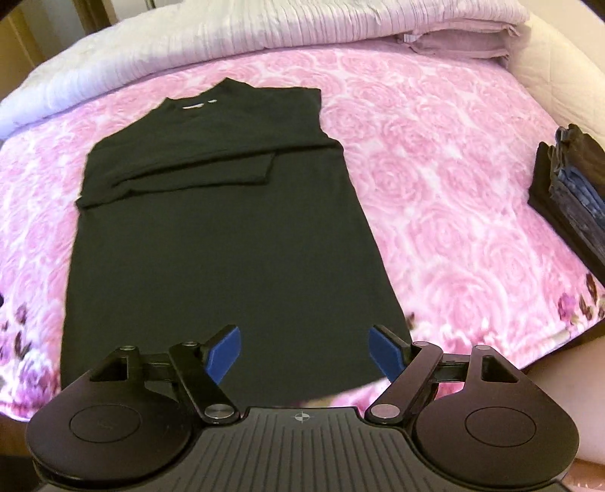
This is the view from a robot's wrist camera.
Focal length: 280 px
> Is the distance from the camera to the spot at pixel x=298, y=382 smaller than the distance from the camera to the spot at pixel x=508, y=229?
yes
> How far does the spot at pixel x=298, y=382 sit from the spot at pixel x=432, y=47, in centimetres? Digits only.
91.5
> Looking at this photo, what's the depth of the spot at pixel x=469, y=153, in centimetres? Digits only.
42.9
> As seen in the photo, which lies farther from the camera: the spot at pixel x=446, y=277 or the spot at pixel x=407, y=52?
spot at pixel x=407, y=52
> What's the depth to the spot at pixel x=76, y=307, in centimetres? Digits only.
33.5
